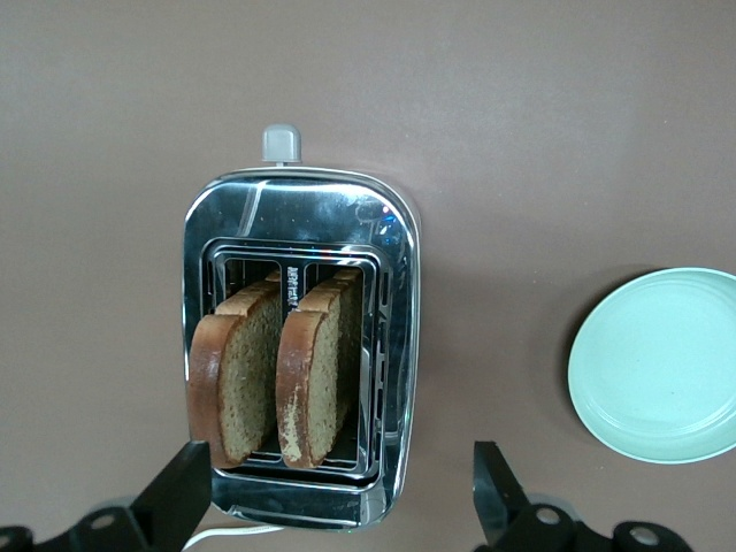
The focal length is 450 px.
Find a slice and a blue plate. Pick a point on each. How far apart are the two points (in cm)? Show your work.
Slice: pixel (231, 405), depth ≈ 25.9 cm
Blue plate: pixel (652, 357), depth ≈ 43.6 cm
Gap across the image ≈ 35.9 cm
Depth gap = 43.6 - 25.9 = 17.7 cm
Straight-line distance = √(gap across the image² + depth gap²) = √(35.9² + 17.7²) = 40.0 cm
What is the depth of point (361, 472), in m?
0.30
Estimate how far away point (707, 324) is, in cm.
42.4
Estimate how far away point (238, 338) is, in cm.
26.2
